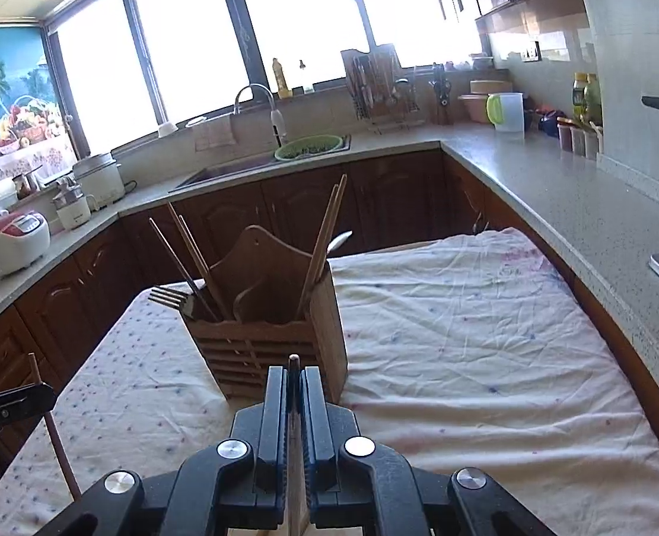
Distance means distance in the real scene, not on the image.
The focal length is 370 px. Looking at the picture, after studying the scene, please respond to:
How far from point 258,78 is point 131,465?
2040 millimetres

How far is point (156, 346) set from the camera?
0.54 m

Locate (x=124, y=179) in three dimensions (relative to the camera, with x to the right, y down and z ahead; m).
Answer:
(-1.286, -0.581, 2.019)

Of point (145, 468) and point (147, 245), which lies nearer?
point (145, 468)

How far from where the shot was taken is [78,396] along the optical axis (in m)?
0.45

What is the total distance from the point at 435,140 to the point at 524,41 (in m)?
0.76

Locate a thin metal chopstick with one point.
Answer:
(293, 516)

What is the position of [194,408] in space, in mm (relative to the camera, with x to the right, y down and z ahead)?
(-163, 173, 403)

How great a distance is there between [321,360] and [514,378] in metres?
0.21

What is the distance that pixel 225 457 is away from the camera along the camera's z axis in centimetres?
7.1

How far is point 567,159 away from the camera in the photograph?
0.82m

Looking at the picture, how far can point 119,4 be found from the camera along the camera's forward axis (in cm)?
161.4

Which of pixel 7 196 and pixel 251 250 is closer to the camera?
pixel 251 250

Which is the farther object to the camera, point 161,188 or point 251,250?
point 161,188

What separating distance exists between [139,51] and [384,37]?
1.49 meters

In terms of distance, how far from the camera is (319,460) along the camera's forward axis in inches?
2.98

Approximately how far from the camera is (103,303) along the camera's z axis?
1.35m

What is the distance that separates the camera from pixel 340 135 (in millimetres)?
1775
